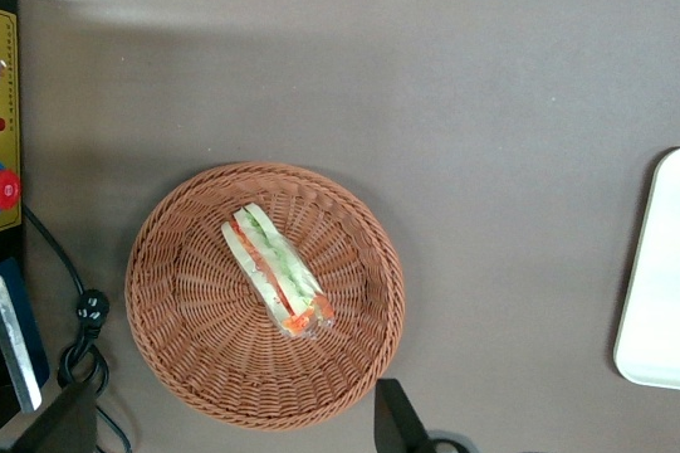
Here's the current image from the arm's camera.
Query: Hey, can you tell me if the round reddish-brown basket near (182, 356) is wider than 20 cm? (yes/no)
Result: Yes
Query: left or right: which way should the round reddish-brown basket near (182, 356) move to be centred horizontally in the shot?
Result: Right
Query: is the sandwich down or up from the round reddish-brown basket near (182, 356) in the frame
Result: Up
